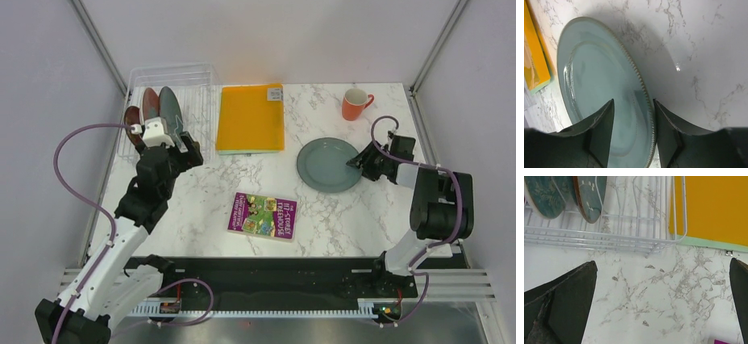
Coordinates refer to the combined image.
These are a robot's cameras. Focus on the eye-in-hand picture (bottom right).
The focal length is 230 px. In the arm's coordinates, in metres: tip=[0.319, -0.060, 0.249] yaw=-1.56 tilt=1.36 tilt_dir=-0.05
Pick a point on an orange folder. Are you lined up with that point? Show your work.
Orange folder: pixel (725, 183)
Spot straight below the gripper: (629, 317)
Gap right in the image ≈ 0.184 m
Gap up in the image ≈ 0.270 m
Image right, in the arm's axes = (cos(yaw), sin(yaw)) = (cos(-1.56), sin(-1.56)) = (0.011, -1.000)
Image up, in the arm's axes = (-sin(yaw), cos(yaw)) = (1.000, 0.011)
Move = gap right × image right + gap up × image up = 0.184 × (0.011, -1.000) + 0.270 × (1.000, 0.011) = (0.272, -0.181) m
New position = tip + move = (0.319, -0.060) + (0.272, -0.181) = (0.591, -0.241) m
Length of the move = √(0.272² + (-0.181)²) = 0.327 m
Lined up (within 0.02 m)? 0.327 ≥ 0.02, so no
